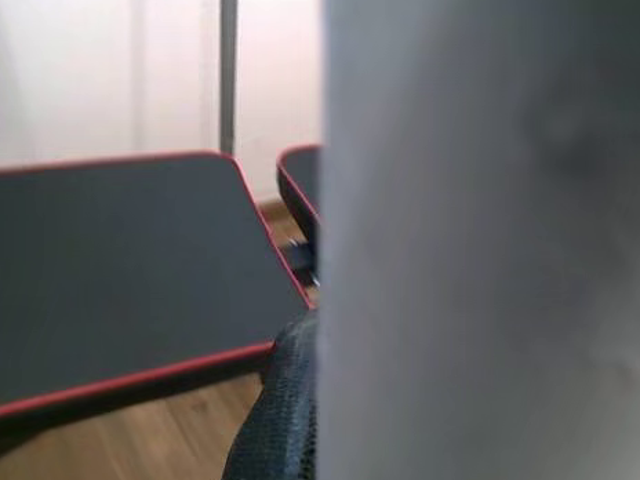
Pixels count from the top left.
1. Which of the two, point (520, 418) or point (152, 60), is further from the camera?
point (152, 60)
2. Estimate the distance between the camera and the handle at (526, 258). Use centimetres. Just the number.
4.2
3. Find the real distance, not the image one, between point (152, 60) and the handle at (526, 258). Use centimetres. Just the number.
92.3
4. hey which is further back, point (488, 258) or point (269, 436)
point (269, 436)
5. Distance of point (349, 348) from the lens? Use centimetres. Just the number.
5.2
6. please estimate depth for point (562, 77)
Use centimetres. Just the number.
3.8
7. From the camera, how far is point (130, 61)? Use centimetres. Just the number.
86.1
